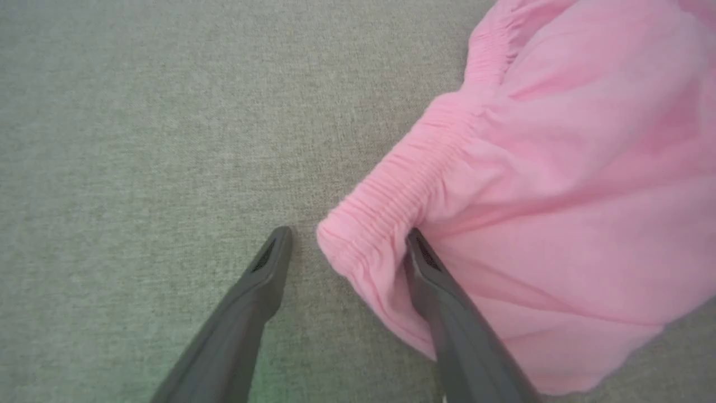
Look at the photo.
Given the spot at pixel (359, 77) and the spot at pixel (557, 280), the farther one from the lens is the spot at pixel (359, 77).
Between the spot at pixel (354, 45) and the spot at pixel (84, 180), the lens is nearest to the spot at pixel (84, 180).
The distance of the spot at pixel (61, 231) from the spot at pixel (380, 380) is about 13 centimetres.
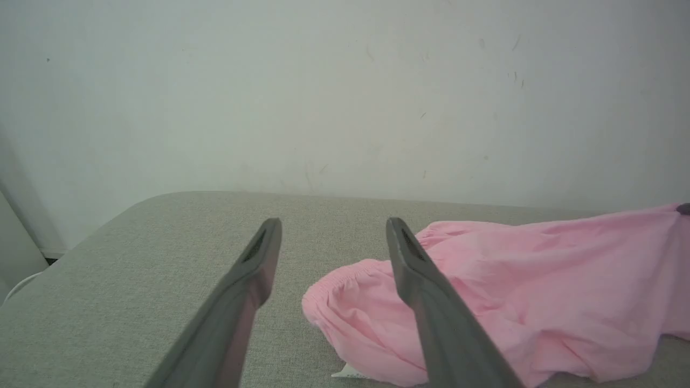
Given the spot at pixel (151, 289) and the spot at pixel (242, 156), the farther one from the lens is the spot at pixel (242, 156).
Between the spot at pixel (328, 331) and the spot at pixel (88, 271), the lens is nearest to the spot at pixel (328, 331).
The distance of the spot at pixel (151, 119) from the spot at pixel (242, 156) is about 21 centimetres.
